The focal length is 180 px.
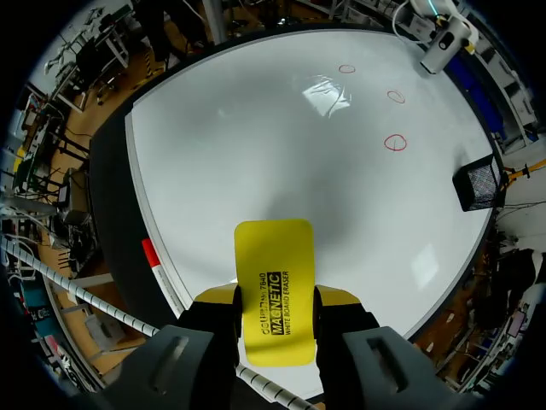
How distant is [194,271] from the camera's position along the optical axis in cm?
18.2

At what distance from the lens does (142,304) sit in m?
0.174

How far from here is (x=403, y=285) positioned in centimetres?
18.1

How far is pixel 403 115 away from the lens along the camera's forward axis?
8.48 inches

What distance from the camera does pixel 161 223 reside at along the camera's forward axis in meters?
0.189

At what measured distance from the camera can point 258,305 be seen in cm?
9.6

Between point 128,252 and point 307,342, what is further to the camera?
point 128,252

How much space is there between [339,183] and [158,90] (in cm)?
34.3

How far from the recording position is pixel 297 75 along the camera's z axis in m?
0.220

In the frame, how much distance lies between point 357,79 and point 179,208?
1.087 ft

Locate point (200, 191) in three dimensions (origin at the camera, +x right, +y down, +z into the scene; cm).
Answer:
(-8.8, -2.0, 19.5)

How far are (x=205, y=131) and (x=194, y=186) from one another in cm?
7.6

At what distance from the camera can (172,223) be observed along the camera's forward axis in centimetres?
18.9

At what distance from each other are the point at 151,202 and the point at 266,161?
0.158 m

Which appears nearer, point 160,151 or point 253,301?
point 253,301

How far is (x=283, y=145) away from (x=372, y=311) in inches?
9.23

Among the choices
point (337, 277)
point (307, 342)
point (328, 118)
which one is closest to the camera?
point (307, 342)

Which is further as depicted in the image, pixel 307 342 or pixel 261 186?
pixel 261 186

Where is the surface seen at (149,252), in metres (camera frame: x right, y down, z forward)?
(-0.160, 0.054, 0.179)

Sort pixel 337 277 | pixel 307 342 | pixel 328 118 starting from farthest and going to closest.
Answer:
pixel 328 118, pixel 337 277, pixel 307 342

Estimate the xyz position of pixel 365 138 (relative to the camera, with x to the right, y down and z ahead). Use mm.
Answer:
(117, -93, 206)

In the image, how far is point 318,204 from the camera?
0.194 meters

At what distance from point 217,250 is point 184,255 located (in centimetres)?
4.3
